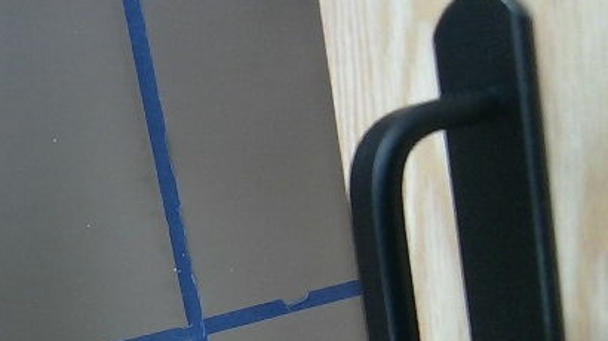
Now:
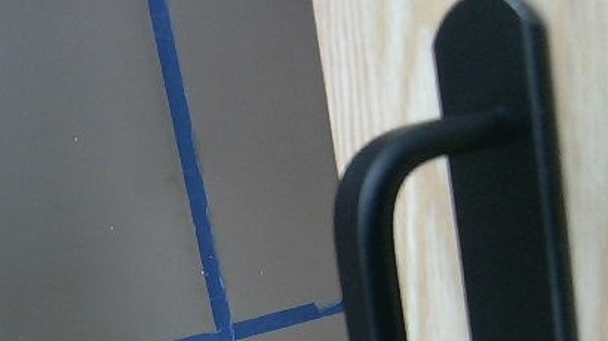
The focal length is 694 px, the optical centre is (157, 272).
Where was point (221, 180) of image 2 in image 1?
[193, 181]
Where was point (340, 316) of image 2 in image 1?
[305, 313]
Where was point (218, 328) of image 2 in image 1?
[190, 323]
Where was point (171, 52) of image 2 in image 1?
[145, 60]
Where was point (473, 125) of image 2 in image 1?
moved
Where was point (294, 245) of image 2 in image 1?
[262, 244]
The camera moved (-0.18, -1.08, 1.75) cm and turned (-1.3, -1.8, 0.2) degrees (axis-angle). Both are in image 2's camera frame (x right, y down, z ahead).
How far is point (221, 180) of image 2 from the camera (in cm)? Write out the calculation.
In image 1: (193, 181)
Lens distortion: small
Without the rotation = (193, 181) rotated by (1.3, 1.8, -0.2) degrees = (215, 165)
Parallax in y = 165 - 180 = -15 px
Pixels from centre = 165 - 272 = -107 px
Depth = (focal length · move down - pixels from centre · move ahead) / parallax = (694 · (-1.08) - (-107) · 1.75) / (-15) = (-749.52 - (-187.25)) / (-15) = -562.27 / (-15) = 37.5 cm
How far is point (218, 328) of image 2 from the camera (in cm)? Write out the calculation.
In image 1: (190, 323)
Lens distortion: small
Without the rotation = (190, 323) rotated by (1.3, 1.8, -0.2) degrees = (212, 307)
Parallax in y = 307 - 328 = -21 px
Pixels from centre = 307 - 272 = 35 px
Depth = (focal length · move down - pixels from centre · move ahead) / parallax = (694 · (-1.08) - 35 · 1.75) / (-21) = (-749.52 - 61.25) / (-21) = -810.77 / (-21) = 38.6 cm
